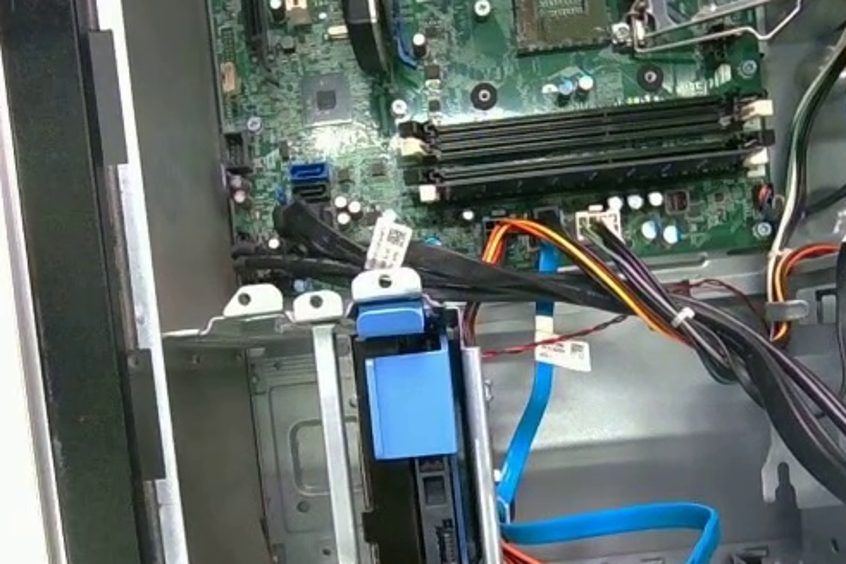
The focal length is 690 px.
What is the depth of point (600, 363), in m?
0.330
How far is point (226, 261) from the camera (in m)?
0.291
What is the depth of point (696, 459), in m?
0.330
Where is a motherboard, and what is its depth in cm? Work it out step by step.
Position in the image: (448, 95)
Edge pixels: (221, 106), (769, 106)
Apparent size = 769 - 221 = 548 px
True size ~ 24.1 cm
Distance from the camera = focal length * true size / apparent size = 690 * 24.1 / 548 = 30.3 cm
